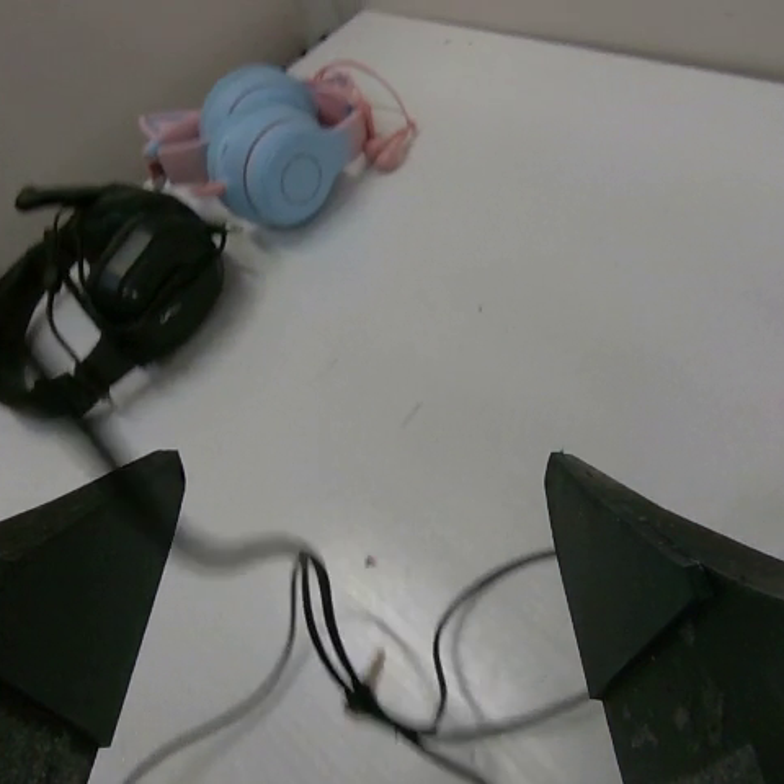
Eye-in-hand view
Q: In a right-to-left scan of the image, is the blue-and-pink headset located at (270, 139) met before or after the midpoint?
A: After
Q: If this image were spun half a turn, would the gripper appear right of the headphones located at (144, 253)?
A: No
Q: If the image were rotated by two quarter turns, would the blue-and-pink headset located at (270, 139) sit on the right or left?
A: Right
